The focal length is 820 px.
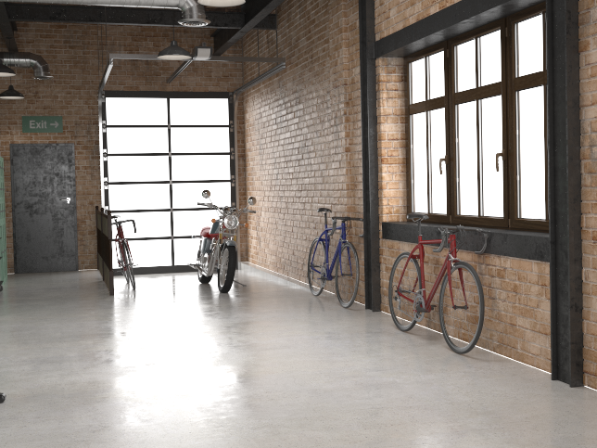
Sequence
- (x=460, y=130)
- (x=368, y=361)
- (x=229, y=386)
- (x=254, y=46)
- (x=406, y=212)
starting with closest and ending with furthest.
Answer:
1. (x=229, y=386)
2. (x=368, y=361)
3. (x=460, y=130)
4. (x=406, y=212)
5. (x=254, y=46)

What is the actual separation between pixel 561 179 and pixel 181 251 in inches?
383

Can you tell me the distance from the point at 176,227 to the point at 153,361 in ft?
26.3

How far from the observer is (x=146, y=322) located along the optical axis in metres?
8.09

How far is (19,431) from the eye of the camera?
448cm

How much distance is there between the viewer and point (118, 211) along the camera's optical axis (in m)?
13.8

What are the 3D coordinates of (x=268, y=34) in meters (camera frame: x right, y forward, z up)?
(-0.46, 12.42, 2.87)

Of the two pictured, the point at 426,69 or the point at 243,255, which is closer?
the point at 426,69

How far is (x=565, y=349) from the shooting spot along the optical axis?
519 centimetres

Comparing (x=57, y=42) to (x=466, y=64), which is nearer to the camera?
(x=466, y=64)

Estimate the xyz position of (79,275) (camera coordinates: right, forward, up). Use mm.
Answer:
(-3385, 12762, -800)

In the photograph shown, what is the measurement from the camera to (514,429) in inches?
167

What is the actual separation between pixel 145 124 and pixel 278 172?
3032mm

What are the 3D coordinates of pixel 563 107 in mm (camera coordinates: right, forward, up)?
(1660, 5109, 733)

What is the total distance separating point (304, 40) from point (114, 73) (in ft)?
14.5

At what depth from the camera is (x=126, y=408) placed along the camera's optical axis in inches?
193

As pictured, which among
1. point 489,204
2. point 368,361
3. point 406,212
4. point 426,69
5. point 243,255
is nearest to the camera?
point 368,361

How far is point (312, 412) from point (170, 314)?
13.4 ft

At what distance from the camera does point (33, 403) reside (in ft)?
16.6

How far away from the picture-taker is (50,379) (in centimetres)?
571

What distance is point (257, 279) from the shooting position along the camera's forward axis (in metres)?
12.2

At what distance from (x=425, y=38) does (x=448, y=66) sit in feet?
1.10

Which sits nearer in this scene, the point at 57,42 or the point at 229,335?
the point at 229,335
